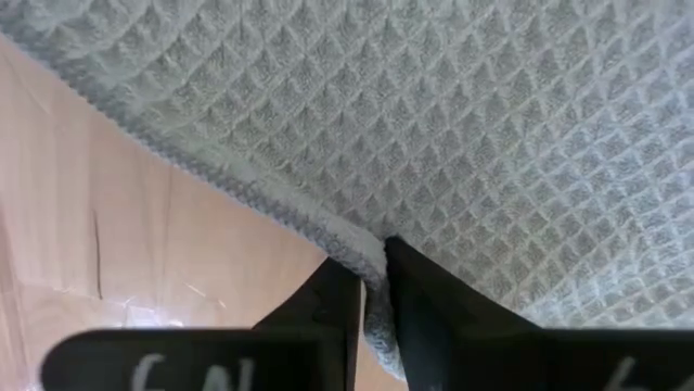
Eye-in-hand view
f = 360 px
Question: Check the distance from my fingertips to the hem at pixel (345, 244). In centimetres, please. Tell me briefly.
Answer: About 2.0 cm.

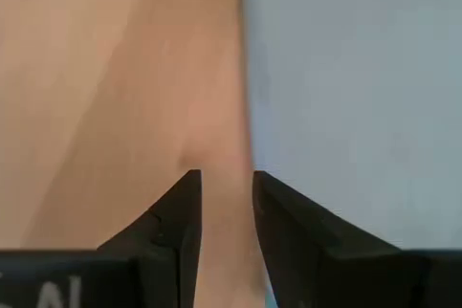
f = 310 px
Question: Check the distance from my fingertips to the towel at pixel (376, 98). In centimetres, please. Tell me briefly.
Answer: About 10.4 cm.

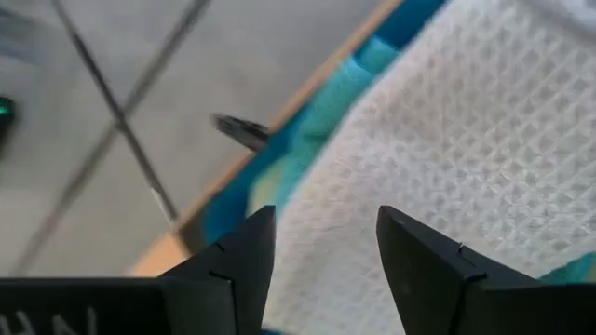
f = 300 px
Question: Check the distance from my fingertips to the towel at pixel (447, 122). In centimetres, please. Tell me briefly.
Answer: About 7.7 cm.

